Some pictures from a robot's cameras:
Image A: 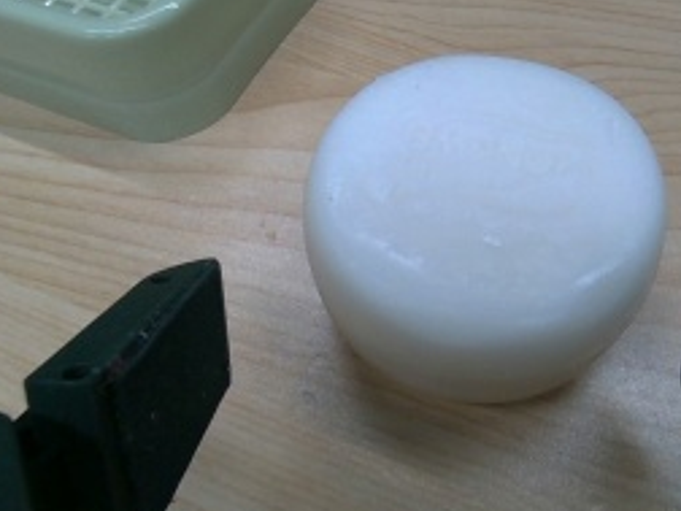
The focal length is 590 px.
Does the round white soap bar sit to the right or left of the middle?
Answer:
right
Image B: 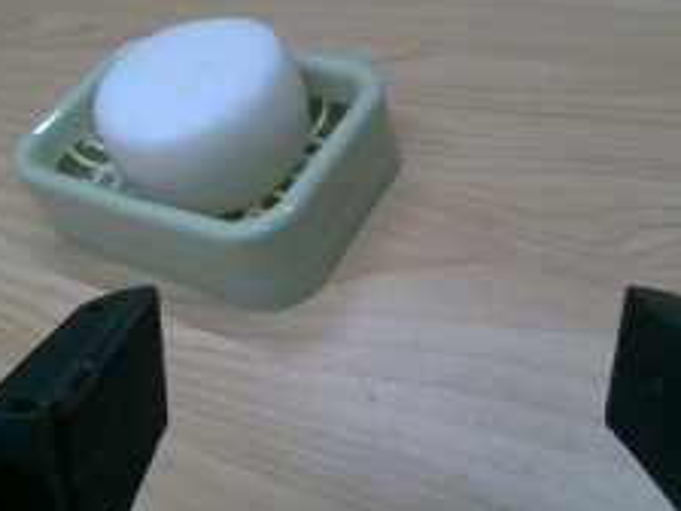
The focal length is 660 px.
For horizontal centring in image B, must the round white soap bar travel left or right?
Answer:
right
